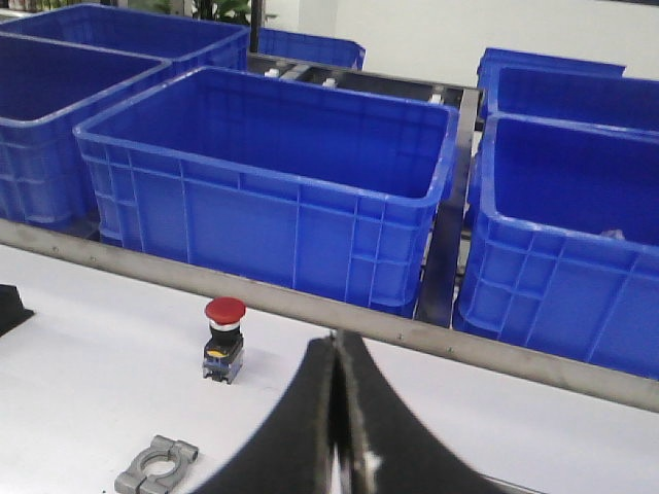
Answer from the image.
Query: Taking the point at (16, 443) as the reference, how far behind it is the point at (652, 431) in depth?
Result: Roughly 89 mm.
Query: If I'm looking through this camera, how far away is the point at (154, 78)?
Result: Roughly 804 mm.
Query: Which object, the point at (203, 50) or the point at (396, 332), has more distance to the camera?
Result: The point at (203, 50).
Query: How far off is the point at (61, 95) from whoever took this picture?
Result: Roughly 945 mm.
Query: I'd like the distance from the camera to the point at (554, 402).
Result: Roughly 526 mm.
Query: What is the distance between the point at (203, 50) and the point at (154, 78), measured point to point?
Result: Roughly 166 mm.
